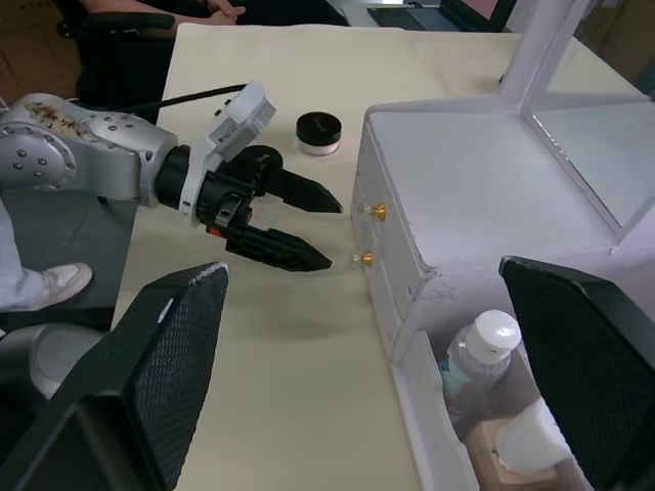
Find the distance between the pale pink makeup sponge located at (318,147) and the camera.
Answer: From the lens, the pale pink makeup sponge located at (318,147) is about 45.0 cm away.
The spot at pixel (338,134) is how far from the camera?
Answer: The estimated depth of the spot at pixel (338,134) from the camera is 45.3 cm.
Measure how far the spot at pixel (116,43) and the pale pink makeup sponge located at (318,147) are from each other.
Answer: The direct distance between the spot at pixel (116,43) and the pale pink makeup sponge located at (318,147) works out to 76.9 cm.
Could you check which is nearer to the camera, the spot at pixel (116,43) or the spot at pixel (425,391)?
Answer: Between the spot at pixel (425,391) and the spot at pixel (116,43), the nearer to the camera turns out to be the spot at pixel (425,391).
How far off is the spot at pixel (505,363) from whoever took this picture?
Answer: From where the picture was taken, the spot at pixel (505,363) is about 20.4 cm away.
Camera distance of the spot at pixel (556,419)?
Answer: The camera sees the spot at pixel (556,419) at a depth of 8.1 cm.
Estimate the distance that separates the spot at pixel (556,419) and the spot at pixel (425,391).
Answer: The segment joining the spot at pixel (556,419) and the spot at pixel (425,391) has a length of 17.2 cm.
